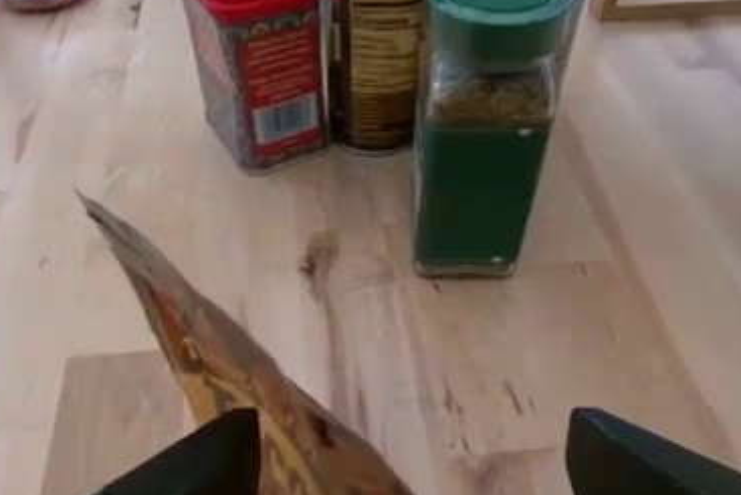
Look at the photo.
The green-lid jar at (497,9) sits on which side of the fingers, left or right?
right
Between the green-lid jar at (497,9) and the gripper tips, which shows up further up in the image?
the green-lid jar at (497,9)
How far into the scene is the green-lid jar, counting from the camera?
19.8 centimeters
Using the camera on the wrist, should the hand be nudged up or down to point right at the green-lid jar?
up
